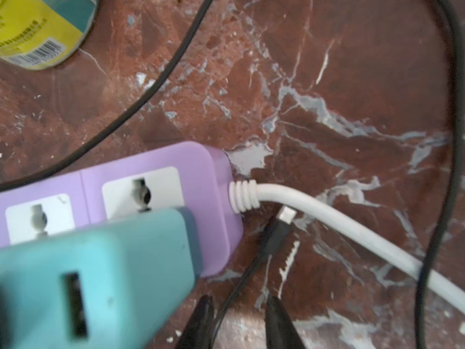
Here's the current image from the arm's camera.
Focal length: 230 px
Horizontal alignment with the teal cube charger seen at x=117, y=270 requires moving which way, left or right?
Left.
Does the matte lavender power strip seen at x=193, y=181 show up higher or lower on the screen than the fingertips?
Higher.
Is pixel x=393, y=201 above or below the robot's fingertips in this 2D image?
Above.
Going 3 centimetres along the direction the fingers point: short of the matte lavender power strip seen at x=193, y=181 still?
No.
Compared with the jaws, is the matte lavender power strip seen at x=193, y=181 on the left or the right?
Left.
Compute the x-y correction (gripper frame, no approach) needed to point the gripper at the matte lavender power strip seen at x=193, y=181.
Left by 1.7 centimetres and up by 4.7 centimetres.
